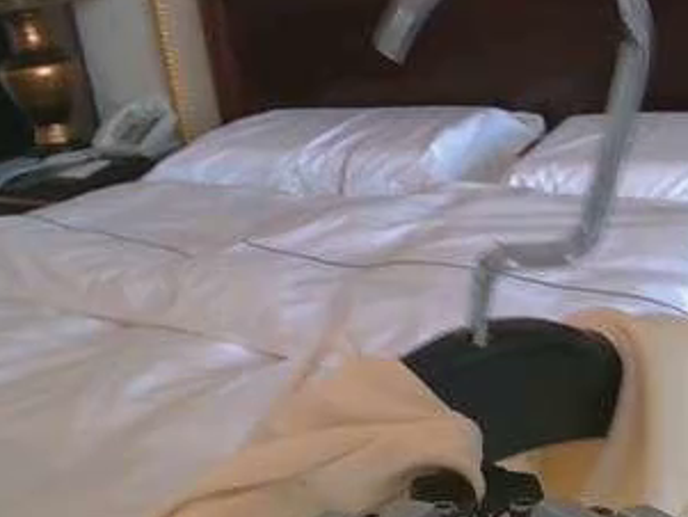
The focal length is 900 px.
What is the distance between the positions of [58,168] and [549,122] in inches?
50.96

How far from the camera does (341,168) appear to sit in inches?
72.05

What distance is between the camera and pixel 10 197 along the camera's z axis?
2.279 metres

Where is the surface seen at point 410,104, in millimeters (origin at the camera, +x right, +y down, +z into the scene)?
(160, -365, 2140)

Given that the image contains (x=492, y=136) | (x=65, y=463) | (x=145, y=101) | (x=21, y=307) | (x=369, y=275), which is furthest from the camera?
(x=145, y=101)

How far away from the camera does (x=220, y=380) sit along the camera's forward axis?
1.050 m

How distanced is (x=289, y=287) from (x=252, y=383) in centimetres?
17.9

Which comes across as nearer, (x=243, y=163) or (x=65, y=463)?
(x=65, y=463)

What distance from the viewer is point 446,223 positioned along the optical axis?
4.122 feet

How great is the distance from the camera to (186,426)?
3.154 feet

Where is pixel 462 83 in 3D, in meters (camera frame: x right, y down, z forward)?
(0.271, -0.395, 2.033)

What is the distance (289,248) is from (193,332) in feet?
0.620

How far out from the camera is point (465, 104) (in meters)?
2.049

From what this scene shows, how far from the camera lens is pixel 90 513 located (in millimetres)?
841

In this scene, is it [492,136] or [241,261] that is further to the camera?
[492,136]

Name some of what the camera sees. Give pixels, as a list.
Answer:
- hook (632,65)

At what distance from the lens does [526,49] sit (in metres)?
1.906

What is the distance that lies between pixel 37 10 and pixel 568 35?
152.6cm
